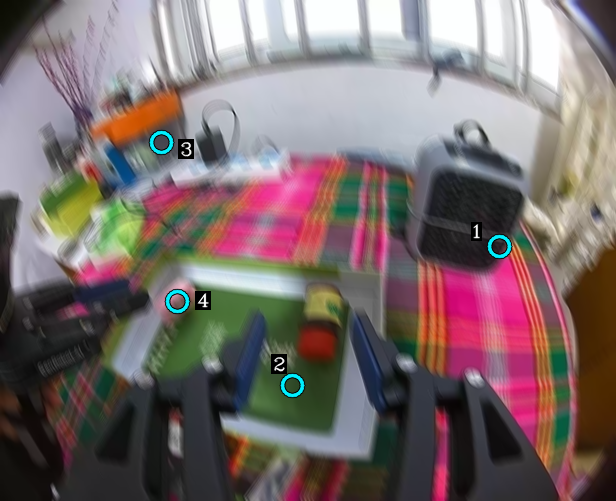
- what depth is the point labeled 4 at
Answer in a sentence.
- It's 21.2 centimeters away.
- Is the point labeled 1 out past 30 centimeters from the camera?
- No.
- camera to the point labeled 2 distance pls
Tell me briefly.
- Estimated at 16.6 centimeters.
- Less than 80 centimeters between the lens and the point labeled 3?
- Yes.
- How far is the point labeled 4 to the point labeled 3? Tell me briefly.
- Around 53.8 centimeters.
